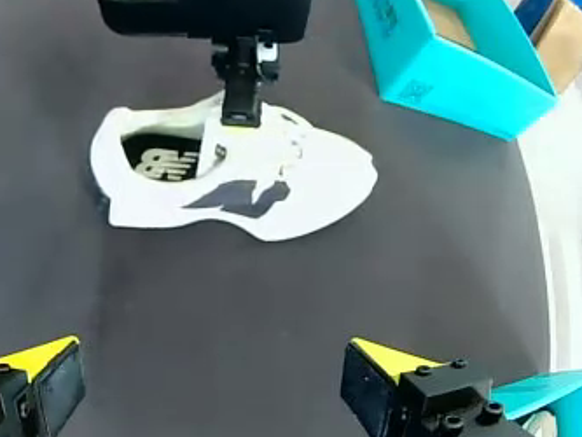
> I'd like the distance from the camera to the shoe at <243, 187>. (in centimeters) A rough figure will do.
Around 31 cm
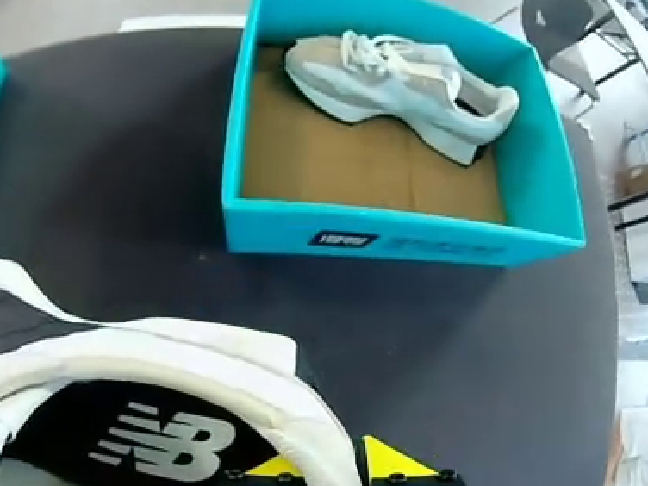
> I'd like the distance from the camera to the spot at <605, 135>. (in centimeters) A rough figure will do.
Around 189 cm
